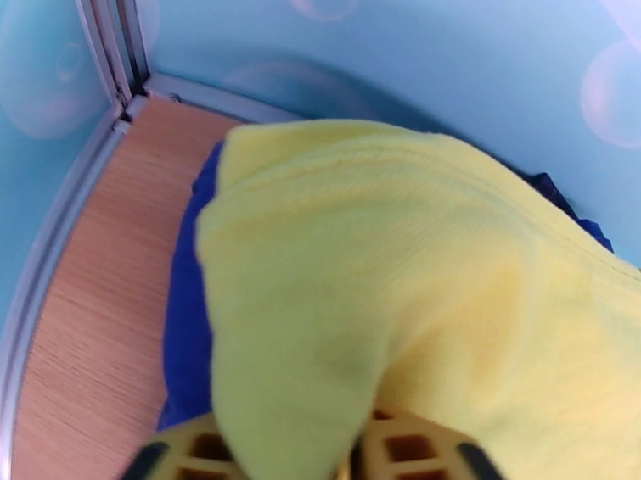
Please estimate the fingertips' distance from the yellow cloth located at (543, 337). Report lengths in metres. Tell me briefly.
The yellow cloth located at (543, 337) is located 0.131 metres from the end effector's fingertips.

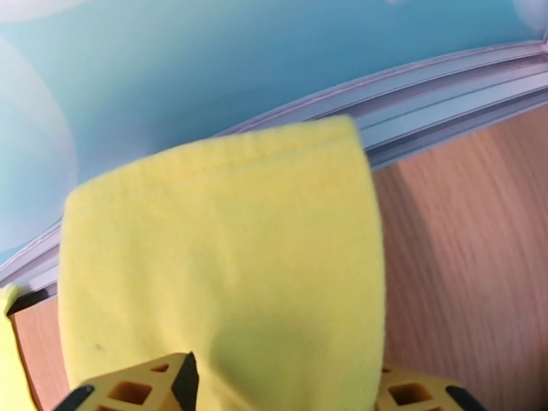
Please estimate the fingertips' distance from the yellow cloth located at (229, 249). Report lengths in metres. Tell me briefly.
The yellow cloth located at (229, 249) is located 0.044 metres from the end effector's fingertips.

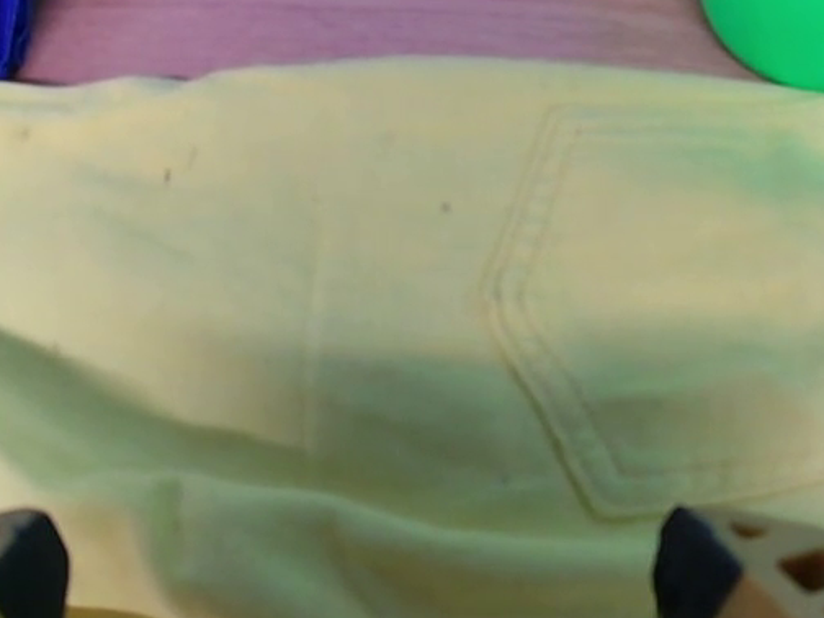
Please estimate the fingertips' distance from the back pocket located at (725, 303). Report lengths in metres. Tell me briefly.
The back pocket located at (725, 303) is located 0.116 metres from the end effector's fingertips.

